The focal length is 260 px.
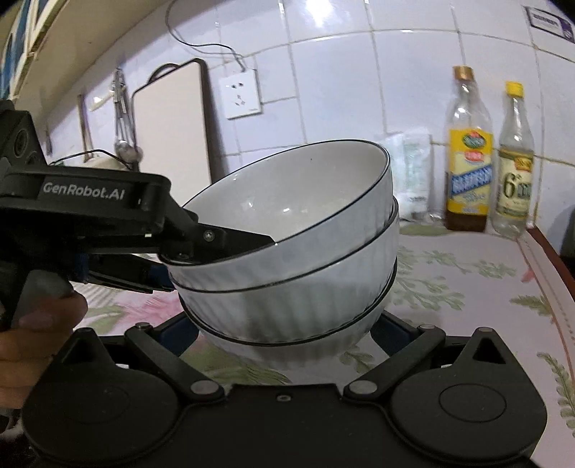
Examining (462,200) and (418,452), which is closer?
(418,452)

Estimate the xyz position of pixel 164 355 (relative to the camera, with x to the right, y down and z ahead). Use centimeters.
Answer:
(-3.5, 3.1, 6.8)

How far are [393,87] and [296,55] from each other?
184 mm

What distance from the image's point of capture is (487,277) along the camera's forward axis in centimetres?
25.6

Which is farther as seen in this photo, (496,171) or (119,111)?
(119,111)

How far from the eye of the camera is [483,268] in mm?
273

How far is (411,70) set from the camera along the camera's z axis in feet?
1.080

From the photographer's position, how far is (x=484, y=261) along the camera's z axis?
0.929ft

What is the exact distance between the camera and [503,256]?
0.281 metres

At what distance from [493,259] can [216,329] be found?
14.15 inches

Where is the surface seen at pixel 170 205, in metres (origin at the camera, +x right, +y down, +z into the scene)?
(-0.041, -0.016, 0.089)

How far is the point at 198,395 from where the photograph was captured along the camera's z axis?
5.3 centimetres

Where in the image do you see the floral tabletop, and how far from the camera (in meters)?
(467, 306), 0.225 meters

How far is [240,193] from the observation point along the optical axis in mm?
167

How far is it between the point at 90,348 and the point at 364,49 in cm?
50.3

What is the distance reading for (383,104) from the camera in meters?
0.382

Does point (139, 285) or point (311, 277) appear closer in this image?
point (311, 277)

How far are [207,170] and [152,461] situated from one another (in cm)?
56.6
